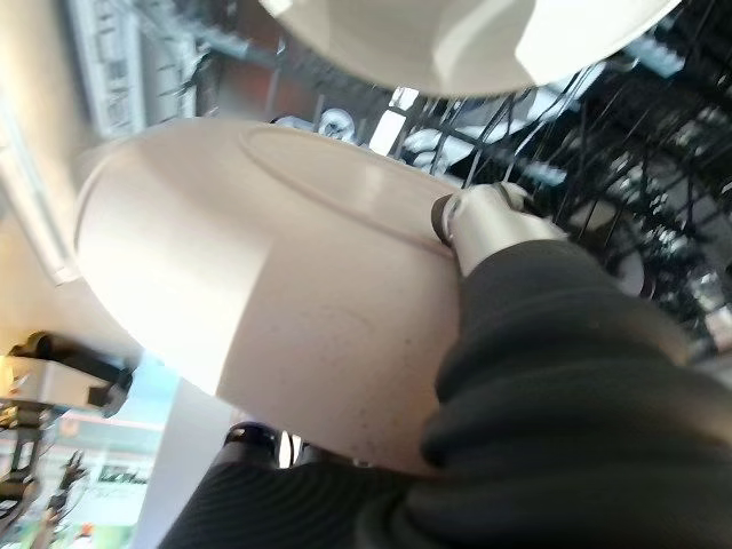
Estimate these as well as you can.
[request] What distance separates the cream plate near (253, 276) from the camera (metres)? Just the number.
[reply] 0.082
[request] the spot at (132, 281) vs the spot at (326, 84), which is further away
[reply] spot at (326, 84)
